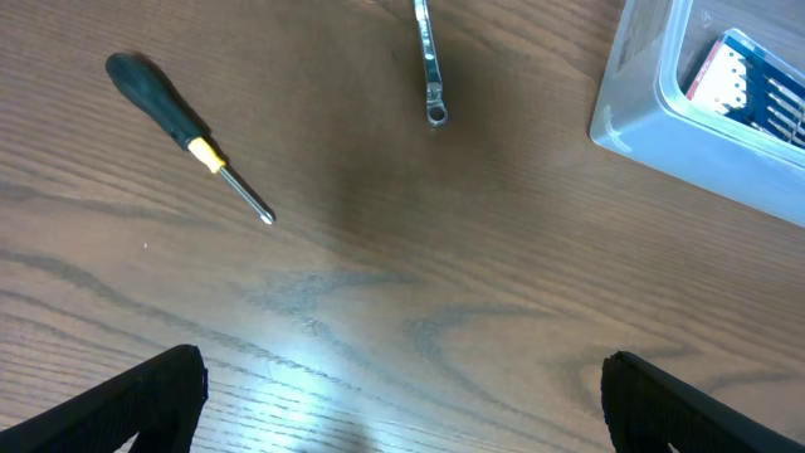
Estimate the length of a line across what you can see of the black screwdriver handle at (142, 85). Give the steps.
Real span ≈ 7.7 cm
Endpoints: (110, 56), (199, 136)
Span in pixels = √((199 − 110)² + (136 − 56)²) = 120 px
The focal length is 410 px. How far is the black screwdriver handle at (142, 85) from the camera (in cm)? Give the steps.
Distance from the camera = focal length × real span ÷ span in pixels = 410 × 7.7 ÷ 120 = 26.3 cm
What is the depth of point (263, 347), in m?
0.27
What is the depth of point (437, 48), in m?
0.31
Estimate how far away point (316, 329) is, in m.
0.28
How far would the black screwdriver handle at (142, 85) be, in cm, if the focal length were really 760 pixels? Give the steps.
Distance from the camera = focal length × real span ÷ span in pixels = 760 × 7.7 ÷ 120 = 48.8 cm
